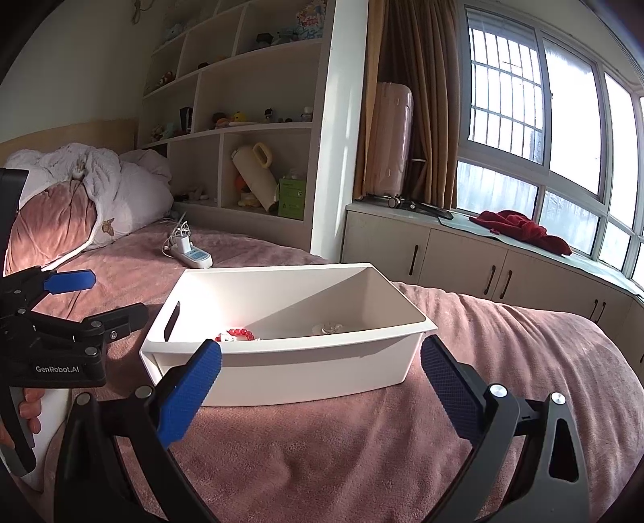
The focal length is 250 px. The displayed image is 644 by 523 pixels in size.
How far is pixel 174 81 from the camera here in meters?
0.732

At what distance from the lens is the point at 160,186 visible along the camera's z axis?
2.642 feet

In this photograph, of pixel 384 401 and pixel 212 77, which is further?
pixel 212 77

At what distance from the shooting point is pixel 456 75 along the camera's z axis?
93.5cm

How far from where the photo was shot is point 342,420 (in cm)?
22.4

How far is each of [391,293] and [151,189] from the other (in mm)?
940

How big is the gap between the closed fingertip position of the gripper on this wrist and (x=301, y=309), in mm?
255

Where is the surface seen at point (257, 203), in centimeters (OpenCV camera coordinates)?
(-22.3, -22.3, 82.8)

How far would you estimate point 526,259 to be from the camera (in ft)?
2.514

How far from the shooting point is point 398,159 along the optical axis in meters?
1.048

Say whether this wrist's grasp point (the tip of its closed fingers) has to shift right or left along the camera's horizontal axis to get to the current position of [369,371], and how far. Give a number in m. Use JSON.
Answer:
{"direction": "right", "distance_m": 0.051}

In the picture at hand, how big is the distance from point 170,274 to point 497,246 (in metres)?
1.103

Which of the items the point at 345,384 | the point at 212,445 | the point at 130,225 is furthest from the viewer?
the point at 130,225

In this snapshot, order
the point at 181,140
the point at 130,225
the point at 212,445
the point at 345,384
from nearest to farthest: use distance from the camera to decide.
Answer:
the point at 212,445 < the point at 345,384 < the point at 130,225 < the point at 181,140

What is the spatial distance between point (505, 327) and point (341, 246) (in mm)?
789

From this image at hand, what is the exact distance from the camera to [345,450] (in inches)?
7.42

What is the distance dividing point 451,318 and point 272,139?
2.526 feet

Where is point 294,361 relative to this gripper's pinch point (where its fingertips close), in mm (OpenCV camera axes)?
(-27, 51, 87)

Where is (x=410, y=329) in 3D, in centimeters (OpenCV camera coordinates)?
(8.9, 6.2, 23.1)

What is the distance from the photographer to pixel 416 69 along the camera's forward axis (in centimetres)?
97.2

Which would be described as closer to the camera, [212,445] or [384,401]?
[212,445]

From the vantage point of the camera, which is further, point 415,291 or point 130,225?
point 130,225

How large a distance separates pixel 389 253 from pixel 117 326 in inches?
38.95

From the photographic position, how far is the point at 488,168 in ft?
3.910

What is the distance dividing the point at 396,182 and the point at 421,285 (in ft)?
1.616

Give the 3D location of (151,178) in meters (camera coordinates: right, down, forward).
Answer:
(-0.677, -0.355, 0.771)

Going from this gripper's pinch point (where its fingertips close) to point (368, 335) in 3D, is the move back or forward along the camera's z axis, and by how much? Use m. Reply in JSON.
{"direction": "forward", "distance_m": 0.091}
